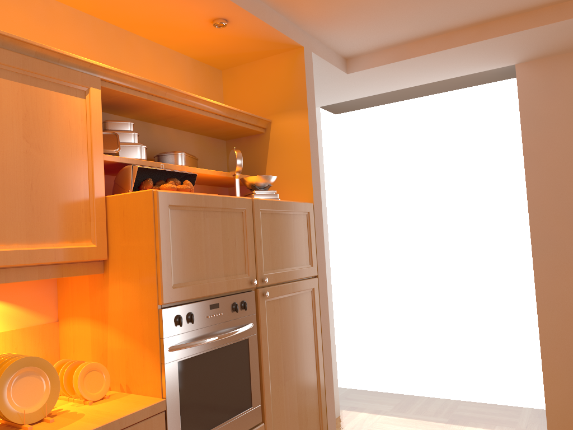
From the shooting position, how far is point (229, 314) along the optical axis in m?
2.09

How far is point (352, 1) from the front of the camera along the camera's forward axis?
8.42 feet

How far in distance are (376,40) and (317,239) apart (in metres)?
1.31

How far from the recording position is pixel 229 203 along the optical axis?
84.5 inches

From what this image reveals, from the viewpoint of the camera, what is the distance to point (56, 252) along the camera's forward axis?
172 cm

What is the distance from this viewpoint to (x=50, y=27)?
2146 mm

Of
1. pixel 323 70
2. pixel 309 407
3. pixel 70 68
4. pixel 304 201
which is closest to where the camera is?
pixel 70 68

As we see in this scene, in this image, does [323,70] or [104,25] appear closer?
[104,25]

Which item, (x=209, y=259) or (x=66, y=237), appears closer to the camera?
(x=66, y=237)

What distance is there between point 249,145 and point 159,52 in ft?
2.44

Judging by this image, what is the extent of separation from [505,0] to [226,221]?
1.92 metres

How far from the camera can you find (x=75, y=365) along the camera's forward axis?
182 centimetres

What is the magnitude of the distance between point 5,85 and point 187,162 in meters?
0.96

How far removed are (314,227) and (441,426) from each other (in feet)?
6.99

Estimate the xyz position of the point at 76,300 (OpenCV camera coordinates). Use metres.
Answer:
(-0.85, 0.35, 2.01)

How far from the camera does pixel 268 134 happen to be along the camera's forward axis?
2.98m

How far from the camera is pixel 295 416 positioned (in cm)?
248

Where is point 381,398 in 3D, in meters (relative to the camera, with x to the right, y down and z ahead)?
(0.88, 1.69, 4.56)

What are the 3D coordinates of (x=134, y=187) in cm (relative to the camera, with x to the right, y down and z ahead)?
(-64, -12, 211)

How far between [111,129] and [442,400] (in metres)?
3.72

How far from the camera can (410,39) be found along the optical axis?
10.2 ft

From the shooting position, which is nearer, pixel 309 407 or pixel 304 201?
pixel 309 407

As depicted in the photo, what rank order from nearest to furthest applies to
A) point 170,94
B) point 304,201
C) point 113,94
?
point 113,94, point 170,94, point 304,201
